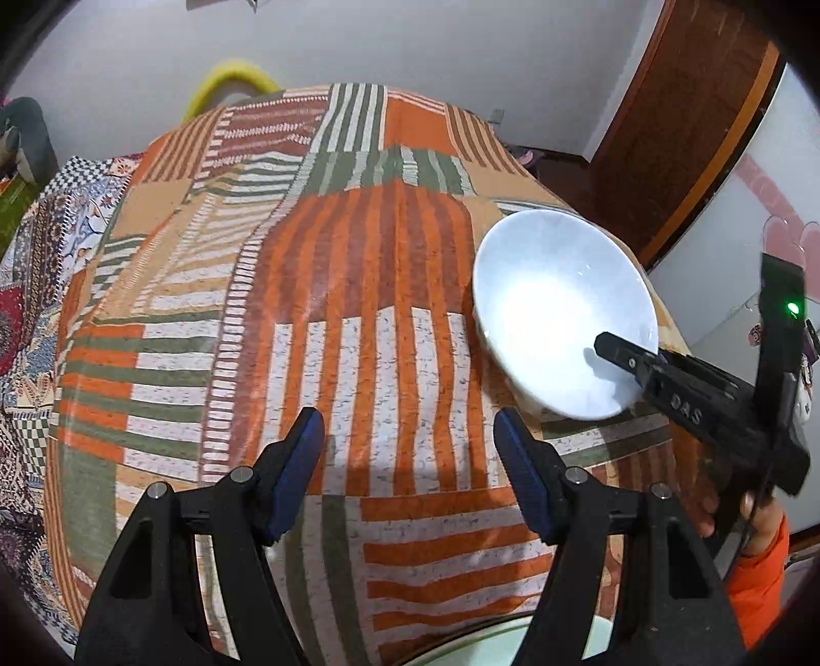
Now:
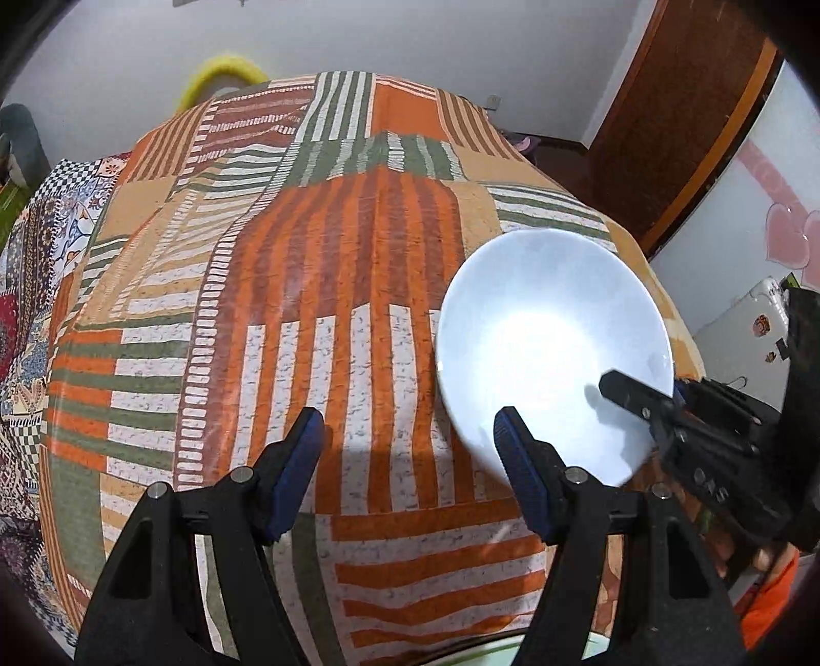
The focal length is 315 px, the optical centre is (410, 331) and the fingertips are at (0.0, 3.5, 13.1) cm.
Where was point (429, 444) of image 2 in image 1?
[448, 433]
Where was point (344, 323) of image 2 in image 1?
[369, 323]
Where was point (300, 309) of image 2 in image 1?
[326, 310]
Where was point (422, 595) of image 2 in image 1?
[442, 574]
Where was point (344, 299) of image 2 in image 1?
[369, 302]
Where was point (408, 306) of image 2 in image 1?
[428, 309]
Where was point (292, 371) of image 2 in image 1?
[320, 367]
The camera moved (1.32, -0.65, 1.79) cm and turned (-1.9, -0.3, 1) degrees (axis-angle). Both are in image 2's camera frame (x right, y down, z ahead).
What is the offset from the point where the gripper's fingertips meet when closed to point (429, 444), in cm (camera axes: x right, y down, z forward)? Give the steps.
Match in image 1: (448, 433)
Lens distortion: small
Corrected for the turn = (448, 433) rotated by (1.9, 0.3, -1) degrees = (451, 421)
Disparity in y = 421 - 444 = -23 px
Pixels from centre = 421 - 331 = 90 px
Depth = (focal length * move down - pixels from centre * move ahead) / disparity = (315 * (-0.65) - 90 * 1.79) / (-23) = (-204.75 - 161.1) / (-23) = -365.85 / (-23) = 15.9 cm
Right of the camera ~ 1.0 cm
Down from the camera ~ 6.0 cm
Offset = (right, down, depth) - fingertips = (1.0, 6.0, 15.9) - (0.0, 3.5, 13.1) = (1.0, 2.5, 2.8) cm
Between the fingers? no
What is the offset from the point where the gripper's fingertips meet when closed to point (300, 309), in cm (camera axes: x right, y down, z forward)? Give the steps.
Match in image 1: (326, 310)
Lens distortion: too large to triangulate
Depth by eye ~ 18.4 cm
Right of the camera ~ -6.8 cm
Down from the camera ~ -1.3 cm
Offset = (right, down, depth) - fingertips = (-6.8, -1.3, 18.4) - (0.0, 3.5, 13.1) = (-6.8, -4.8, 5.3) cm
Between the fingers? no
